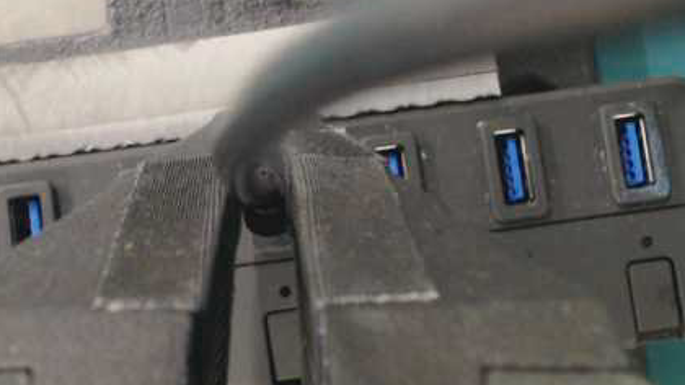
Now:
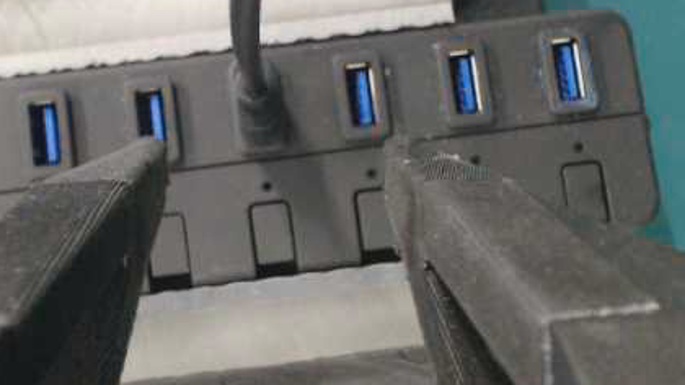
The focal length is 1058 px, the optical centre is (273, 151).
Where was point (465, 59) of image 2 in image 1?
[513, 139]
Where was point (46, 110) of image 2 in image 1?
[29, 203]
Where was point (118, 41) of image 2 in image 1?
[111, 122]
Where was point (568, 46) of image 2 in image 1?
[633, 122]
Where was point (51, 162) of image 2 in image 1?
hidden
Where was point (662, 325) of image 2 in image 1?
on the gripper
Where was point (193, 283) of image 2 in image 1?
out of view
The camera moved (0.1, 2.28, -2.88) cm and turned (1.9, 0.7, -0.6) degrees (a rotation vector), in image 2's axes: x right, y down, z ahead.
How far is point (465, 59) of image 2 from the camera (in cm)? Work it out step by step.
In image 1: (513, 139)
Lens distortion: small
Without the rotation = (513, 139) rotated by (-1.9, -0.7, 0.6) degrees = (499, 177)
Shift in y = 177 - 59 = 118 px
Pixels from centre = 177 - 151 = 26 px
Depth = (focal length · move down - pixels from centre · move ahead) / shift = (1058 · 2.28 - 26 · (-2.88)) / 118 = (2412.24 - (-74.88)) / 118 = 2487.12 / 118 = 21.1 cm
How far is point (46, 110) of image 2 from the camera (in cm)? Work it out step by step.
In image 1: (29, 203)
Lens distortion: small
Without the rotation = (29, 203) rotated by (-1.9, -0.7, 0.6) degrees = (14, 236)
Shift in y = 236 - 110 = 126 px
Pixels from centre = 236 - 151 = 85 px
Depth = (focal length · move down - pixels from centre · move ahead) / shift = (1058 · 2.28 - 85 · (-2.88)) / 126 = (2412.24 - (-244.8)) / 126 = 2657.04 / 126 = 21.1 cm
